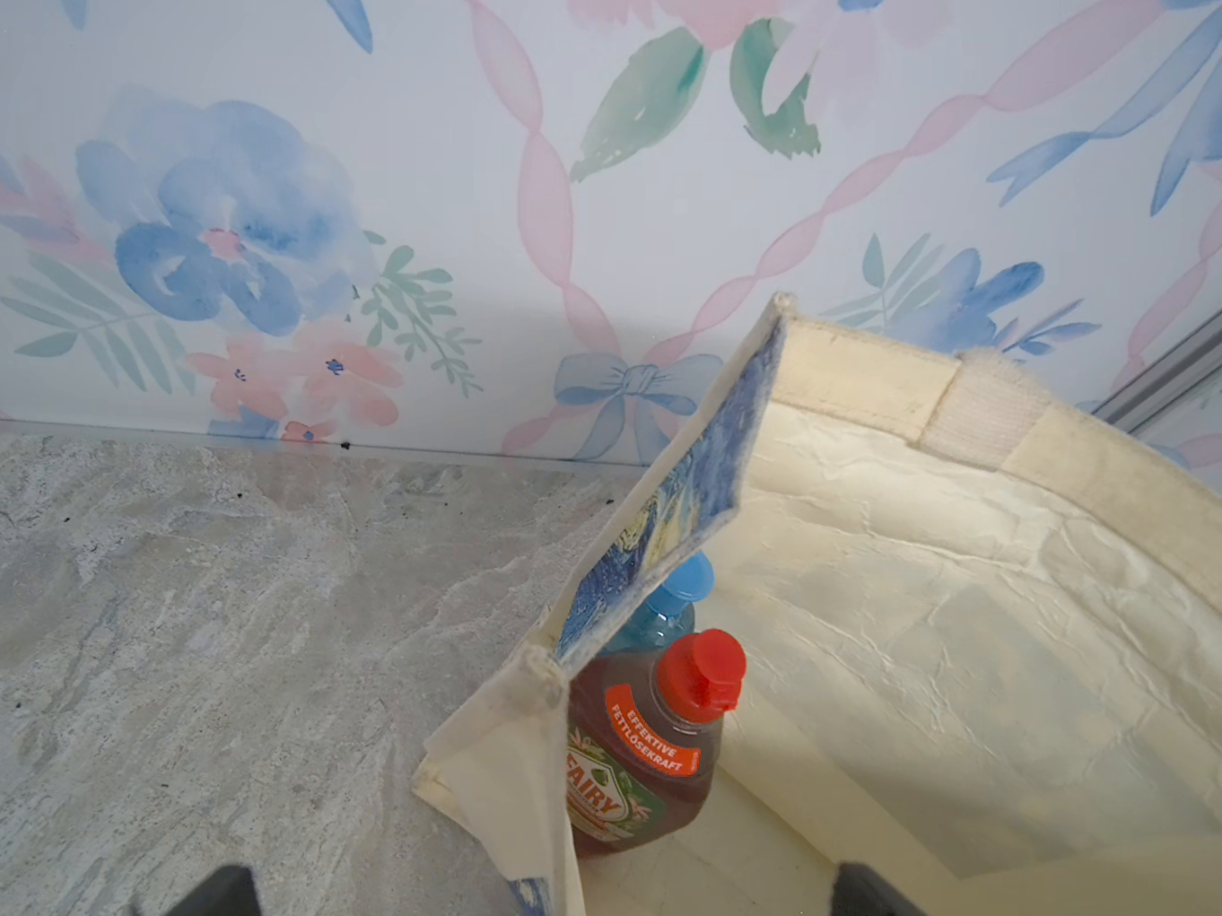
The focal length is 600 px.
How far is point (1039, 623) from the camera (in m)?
0.274
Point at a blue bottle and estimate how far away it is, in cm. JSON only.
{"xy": [663, 620], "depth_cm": 29.8}
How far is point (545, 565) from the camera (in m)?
0.469
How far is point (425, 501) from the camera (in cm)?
47.3
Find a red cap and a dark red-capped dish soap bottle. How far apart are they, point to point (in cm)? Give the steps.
Red cap: at (699, 676), depth ≈ 21.8 cm
Dark red-capped dish soap bottle: at (651, 702), depth ≈ 23.7 cm
Difference in the image plane ≈ 1.9 cm
Depth difference = 23.7 - 21.8 = 1.9 cm
Total distance = √(difference in the image plane² + depth difference²) = √(1.9² + 1.9²) = 2.7 cm
